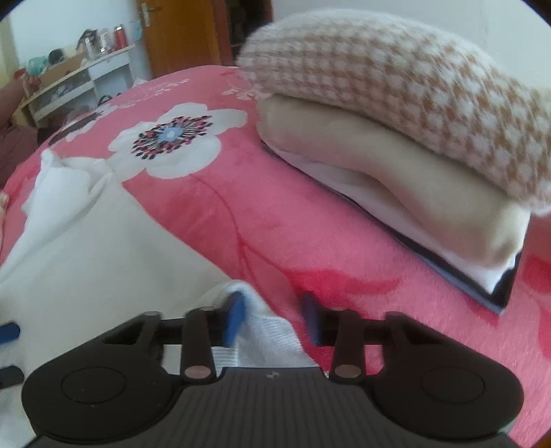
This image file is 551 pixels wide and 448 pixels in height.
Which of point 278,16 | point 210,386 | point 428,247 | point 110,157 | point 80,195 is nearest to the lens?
point 210,386

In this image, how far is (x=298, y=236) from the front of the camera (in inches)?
7.28

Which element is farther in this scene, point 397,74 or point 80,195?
point 80,195

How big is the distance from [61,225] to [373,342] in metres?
0.26

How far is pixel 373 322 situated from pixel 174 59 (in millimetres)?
1935

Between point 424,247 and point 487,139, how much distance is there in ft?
0.31

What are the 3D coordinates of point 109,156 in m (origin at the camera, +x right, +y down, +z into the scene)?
(-0.243, -0.118, 0.304)

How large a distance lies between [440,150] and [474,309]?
0.11 meters

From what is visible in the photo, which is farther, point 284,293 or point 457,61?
point 284,293

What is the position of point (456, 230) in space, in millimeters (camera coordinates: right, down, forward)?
(104, -5, 123)

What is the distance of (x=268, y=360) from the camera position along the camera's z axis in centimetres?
10.9

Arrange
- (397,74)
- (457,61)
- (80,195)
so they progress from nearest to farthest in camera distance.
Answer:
(457,61), (397,74), (80,195)

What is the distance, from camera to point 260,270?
6.61 inches

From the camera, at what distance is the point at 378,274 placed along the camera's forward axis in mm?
160

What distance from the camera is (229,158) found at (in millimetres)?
259

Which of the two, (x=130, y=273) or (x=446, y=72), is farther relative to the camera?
(x=130, y=273)

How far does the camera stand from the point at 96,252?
0.17 metres

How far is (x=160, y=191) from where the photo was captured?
0.23m

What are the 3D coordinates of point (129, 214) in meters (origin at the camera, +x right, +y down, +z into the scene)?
(-0.125, -0.020, 0.193)

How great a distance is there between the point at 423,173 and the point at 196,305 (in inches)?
5.71

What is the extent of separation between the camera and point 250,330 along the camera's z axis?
11.5cm

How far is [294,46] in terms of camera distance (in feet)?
0.49

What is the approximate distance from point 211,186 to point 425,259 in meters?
0.19
